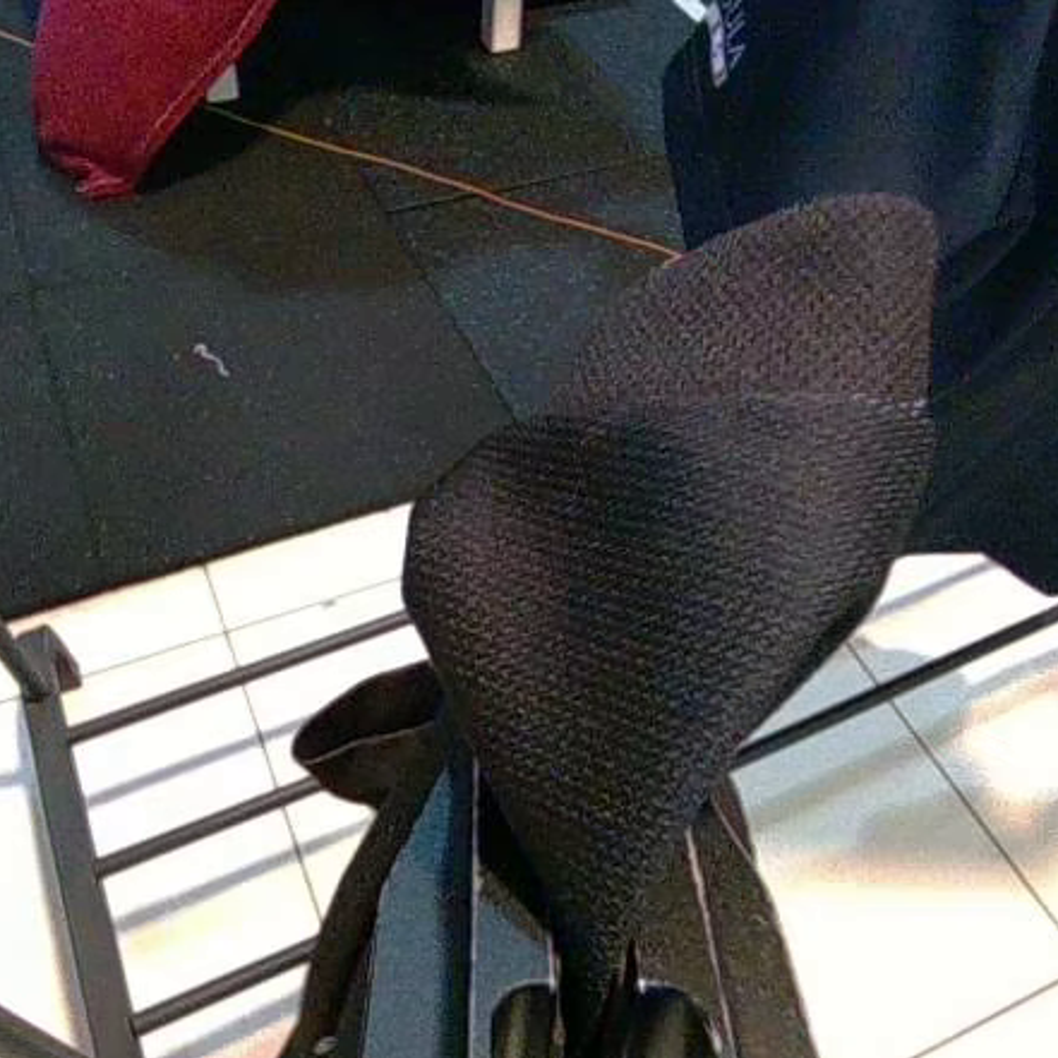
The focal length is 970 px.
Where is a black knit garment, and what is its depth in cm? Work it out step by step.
Position in the image: (651, 552)
Opposite edges: (427, 497), (783, 700)
Span in pixels = sqrt((783 - 427)**2 + (700 - 497)**2) = 410 px
Actual span ~ 3.1 cm
Distance = focal length * actual span / span in pixels = 970 * 3.1 / 410 = 7.3 cm
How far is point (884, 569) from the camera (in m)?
0.078
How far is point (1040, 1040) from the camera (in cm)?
71.4
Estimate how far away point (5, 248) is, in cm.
111.8
